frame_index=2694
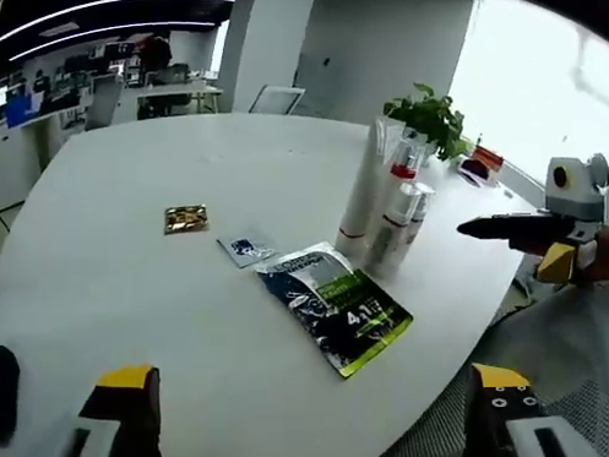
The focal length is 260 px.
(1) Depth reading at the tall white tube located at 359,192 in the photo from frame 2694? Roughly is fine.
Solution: 30cm.
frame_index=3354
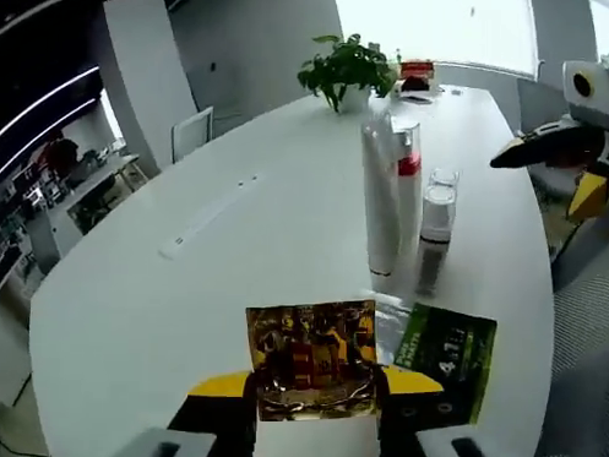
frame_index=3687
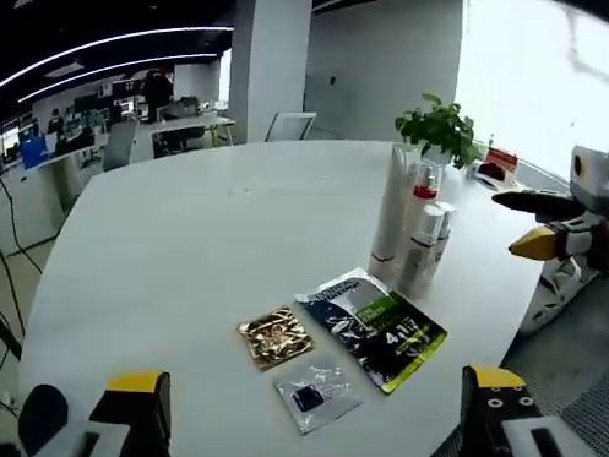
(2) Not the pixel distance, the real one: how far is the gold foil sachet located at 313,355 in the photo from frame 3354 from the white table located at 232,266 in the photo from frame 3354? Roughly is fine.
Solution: 28cm.
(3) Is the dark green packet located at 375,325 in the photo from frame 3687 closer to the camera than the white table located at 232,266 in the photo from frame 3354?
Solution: Yes.
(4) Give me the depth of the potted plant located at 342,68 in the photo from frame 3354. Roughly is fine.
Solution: 81cm.
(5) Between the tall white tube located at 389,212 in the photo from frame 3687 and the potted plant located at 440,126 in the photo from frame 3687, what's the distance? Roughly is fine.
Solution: 84cm.
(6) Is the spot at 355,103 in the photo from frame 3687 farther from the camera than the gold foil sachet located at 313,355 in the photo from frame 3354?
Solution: Yes.
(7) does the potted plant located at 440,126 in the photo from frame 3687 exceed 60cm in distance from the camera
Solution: Yes.
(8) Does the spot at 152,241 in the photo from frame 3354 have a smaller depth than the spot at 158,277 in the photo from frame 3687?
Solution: No.
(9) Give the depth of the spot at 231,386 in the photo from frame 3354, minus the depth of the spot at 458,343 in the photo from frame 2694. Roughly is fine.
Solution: -17cm.
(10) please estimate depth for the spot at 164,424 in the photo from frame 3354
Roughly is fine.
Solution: 19cm.
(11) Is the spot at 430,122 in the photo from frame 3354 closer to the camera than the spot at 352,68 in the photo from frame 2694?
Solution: Yes.
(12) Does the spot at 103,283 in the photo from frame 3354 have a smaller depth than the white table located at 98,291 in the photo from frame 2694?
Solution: No.
